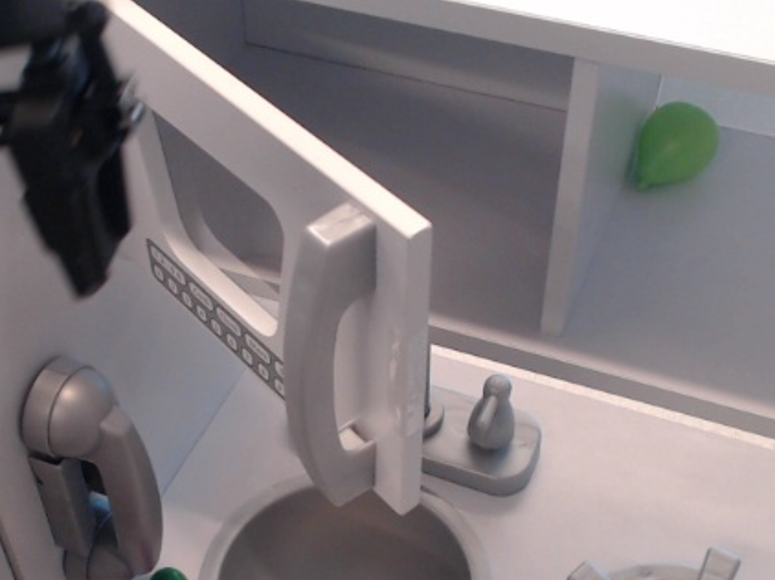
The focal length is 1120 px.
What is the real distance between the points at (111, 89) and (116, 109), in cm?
0.5
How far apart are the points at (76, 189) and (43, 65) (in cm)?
2.7
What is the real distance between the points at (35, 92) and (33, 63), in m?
0.008
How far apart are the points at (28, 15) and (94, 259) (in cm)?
5.7
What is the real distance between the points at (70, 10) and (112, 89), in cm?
1.8
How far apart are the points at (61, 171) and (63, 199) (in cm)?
0.8
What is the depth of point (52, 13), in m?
0.233
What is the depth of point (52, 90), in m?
0.239
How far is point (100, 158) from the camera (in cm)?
25.2
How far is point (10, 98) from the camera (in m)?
0.248
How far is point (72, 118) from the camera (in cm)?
24.0
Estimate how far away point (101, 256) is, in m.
0.264
